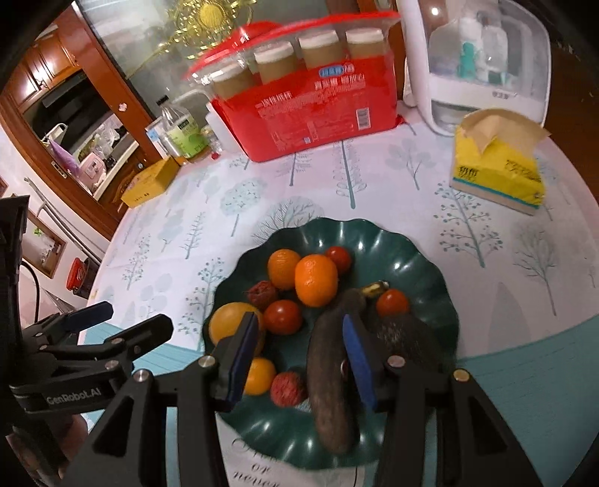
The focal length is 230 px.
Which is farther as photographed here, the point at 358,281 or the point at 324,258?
the point at 358,281

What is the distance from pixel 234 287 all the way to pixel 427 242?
0.711ft

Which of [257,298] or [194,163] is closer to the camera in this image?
[257,298]

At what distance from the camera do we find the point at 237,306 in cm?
19.7

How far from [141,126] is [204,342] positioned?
671 mm

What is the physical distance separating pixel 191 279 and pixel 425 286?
292 millimetres

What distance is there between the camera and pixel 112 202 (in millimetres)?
1019

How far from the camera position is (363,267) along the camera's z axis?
0.722ft

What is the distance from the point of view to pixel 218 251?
12.20 inches

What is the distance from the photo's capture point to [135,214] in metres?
0.494

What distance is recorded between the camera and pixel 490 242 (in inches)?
7.56

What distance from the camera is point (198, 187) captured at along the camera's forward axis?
1.404ft

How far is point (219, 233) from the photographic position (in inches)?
12.94

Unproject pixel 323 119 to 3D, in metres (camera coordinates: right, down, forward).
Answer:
(0.036, -0.216, 0.311)

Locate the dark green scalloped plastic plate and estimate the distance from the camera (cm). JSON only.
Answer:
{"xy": [394, 240], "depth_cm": 20.7}

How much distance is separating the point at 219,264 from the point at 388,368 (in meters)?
0.266

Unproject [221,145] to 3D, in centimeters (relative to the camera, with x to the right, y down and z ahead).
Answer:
(-18.6, -26.1, 46.7)

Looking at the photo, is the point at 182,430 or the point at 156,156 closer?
the point at 182,430

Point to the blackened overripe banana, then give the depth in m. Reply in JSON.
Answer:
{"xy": [330, 374], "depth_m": 0.154}
